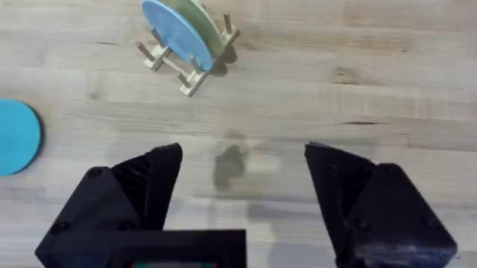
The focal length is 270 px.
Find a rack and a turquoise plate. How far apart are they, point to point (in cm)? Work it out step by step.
Rack: at (195, 79), depth ≈ 40.1 cm
Turquoise plate: at (16, 137), depth ≈ 40.7 cm
Offset in the image plane ≈ 28.3 cm
Depth offset = 40.7 − 40.1 = 0.6 cm
Total distance = √(offset in the image plane² + depth offset²) = √(28.3² + 0.6²) = 28.3 cm
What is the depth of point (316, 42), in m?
0.42
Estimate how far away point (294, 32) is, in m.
0.42
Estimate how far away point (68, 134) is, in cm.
41.2
